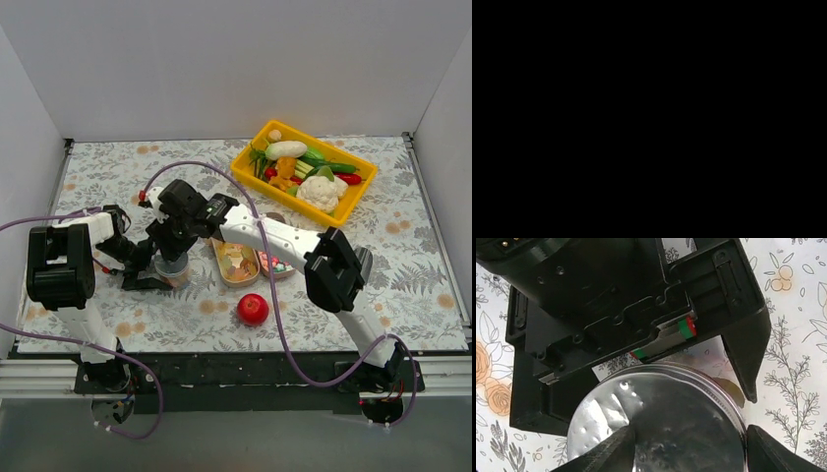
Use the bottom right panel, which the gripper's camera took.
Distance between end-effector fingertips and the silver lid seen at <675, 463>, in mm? 17 millimetres
